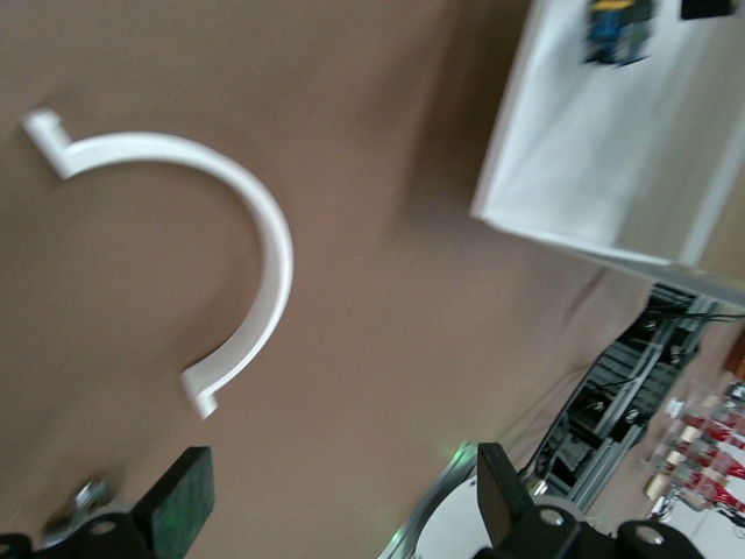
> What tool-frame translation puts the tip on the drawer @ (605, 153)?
20.4 centimeters to the right, 15.4 centimeters up and 22.9 centimeters forward, relative to the hand.
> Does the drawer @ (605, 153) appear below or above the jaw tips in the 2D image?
The drawer @ (605, 153) appears above the jaw tips in the 2D image.
